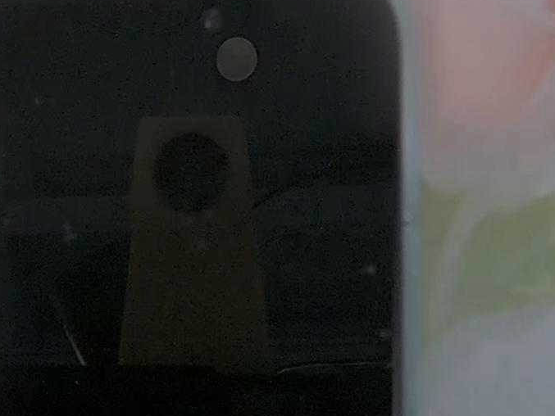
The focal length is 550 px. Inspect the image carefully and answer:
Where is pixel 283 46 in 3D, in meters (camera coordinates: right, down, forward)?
(0.000, -0.022, 0.084)

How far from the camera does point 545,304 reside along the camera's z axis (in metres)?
0.105

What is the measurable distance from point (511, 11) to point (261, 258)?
0.057 metres

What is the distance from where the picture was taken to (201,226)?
8.2cm

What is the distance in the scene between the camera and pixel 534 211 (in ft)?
0.341

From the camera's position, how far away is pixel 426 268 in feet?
0.332

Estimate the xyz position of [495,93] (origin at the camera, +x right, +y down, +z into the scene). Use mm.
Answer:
(34, -18, 101)

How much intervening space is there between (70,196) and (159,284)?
1.8cm

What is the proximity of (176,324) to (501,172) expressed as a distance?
0.195ft

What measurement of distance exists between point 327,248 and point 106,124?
37mm

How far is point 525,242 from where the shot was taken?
10.4cm

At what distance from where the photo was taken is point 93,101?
0.262 feet

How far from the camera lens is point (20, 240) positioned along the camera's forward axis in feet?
0.251

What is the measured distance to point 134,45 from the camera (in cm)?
8.1

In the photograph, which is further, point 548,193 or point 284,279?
point 548,193

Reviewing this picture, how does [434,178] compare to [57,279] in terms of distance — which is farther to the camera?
[434,178]

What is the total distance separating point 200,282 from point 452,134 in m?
0.049

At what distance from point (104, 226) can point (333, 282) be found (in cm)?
3.4

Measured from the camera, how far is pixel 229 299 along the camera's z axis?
0.082 m

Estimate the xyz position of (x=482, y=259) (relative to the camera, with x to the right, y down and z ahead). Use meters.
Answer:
(0.033, 0.008, 0.103)
